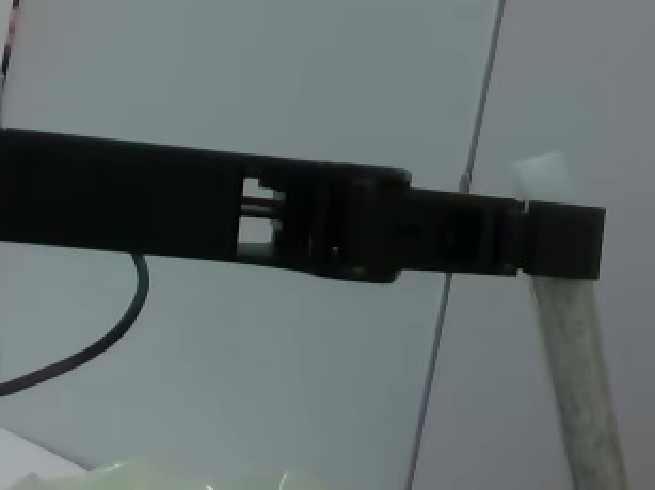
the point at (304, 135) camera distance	68.5 cm.
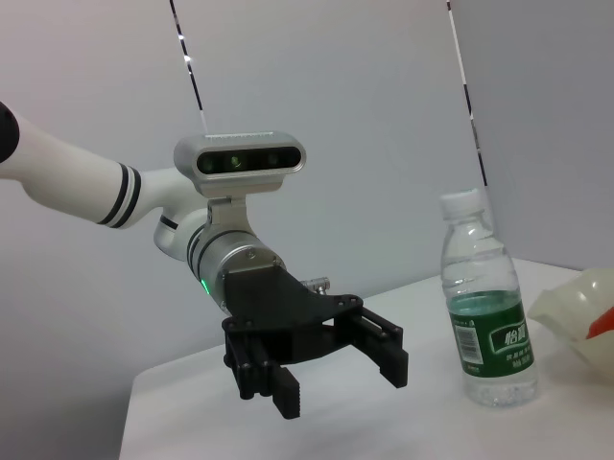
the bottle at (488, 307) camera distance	46.5 cm.
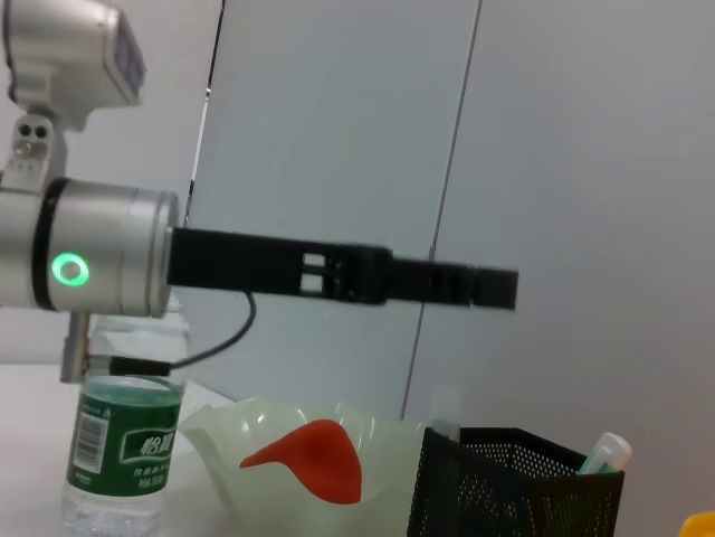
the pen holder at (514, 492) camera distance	29.7 cm.
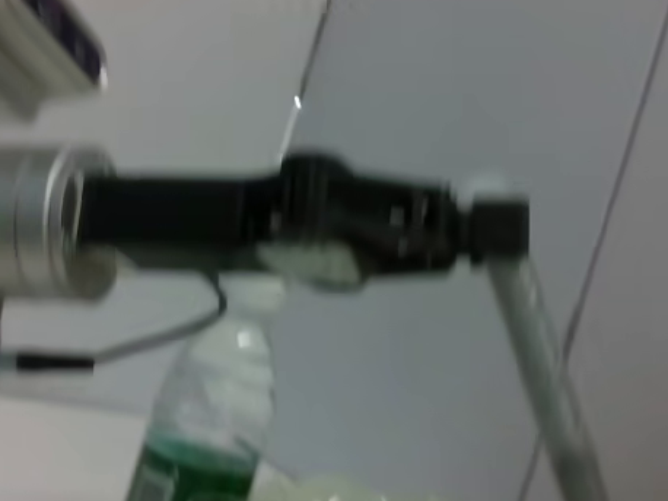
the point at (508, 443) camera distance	63.4 cm.
